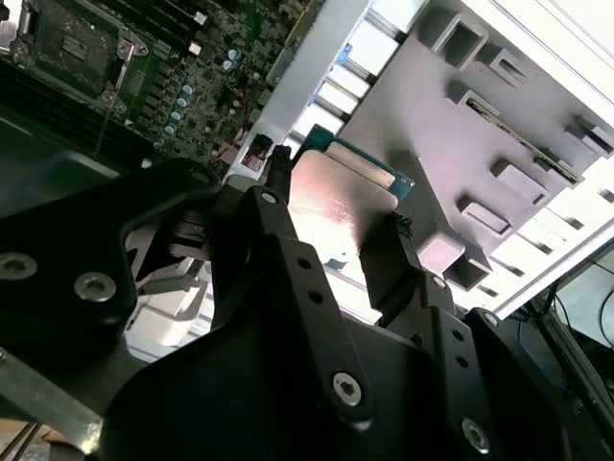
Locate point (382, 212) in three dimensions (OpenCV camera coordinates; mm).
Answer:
(30, -6, 147)

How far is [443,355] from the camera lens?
3.24 inches

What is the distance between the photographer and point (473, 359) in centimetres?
8.7

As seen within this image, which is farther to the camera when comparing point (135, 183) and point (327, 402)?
point (135, 183)

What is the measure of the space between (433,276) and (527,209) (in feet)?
1.072

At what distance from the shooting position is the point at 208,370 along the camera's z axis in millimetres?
63

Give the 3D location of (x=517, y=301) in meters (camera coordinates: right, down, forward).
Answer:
(0.262, 0.089, 0.467)

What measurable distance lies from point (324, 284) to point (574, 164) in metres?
0.381

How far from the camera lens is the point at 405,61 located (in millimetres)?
317

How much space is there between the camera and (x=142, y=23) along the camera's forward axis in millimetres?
294

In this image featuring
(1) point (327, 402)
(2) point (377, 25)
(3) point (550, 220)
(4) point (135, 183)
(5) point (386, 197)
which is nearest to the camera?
(1) point (327, 402)

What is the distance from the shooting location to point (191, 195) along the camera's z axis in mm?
99

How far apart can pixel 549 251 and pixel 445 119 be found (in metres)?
0.213

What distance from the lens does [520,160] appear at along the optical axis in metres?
0.359

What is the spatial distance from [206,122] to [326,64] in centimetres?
19.7

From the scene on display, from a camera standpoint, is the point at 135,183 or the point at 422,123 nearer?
the point at 135,183

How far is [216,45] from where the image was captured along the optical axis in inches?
11.82

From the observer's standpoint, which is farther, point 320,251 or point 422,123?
point 422,123

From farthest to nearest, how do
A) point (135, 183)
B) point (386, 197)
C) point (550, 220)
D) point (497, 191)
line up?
point (550, 220)
point (497, 191)
point (386, 197)
point (135, 183)

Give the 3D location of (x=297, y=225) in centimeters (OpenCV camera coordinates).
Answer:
(-0.3, -0.1, 15.0)

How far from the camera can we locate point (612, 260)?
127.9 centimetres

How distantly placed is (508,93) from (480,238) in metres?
0.153

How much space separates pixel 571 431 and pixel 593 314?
5.656ft
